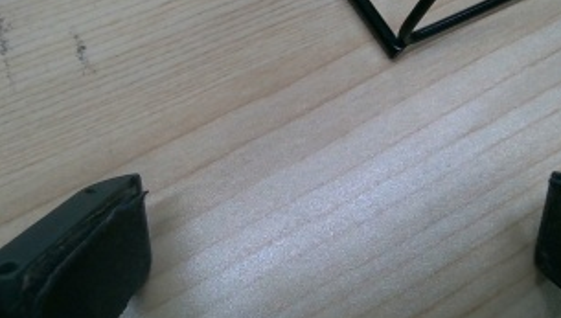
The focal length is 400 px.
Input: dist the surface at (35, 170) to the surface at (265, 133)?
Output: 62mm
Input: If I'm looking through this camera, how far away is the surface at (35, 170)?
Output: 110mm
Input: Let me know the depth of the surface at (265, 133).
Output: 110mm
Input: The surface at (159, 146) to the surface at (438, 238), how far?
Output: 77mm
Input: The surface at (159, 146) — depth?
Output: 111mm
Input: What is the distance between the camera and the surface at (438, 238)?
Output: 97mm
